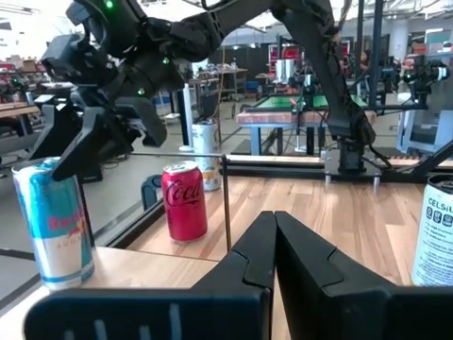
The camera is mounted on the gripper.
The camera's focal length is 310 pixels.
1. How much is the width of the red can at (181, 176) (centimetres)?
Somewhere near 6.3cm.
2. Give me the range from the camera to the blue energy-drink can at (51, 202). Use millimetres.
It's 291mm away.
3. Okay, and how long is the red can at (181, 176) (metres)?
Around 0.129m, longest side.
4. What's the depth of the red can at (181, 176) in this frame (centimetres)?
It's roughly 46.7cm from the lens.
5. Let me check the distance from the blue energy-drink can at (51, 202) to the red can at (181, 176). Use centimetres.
Around 19.8cm, point to point.
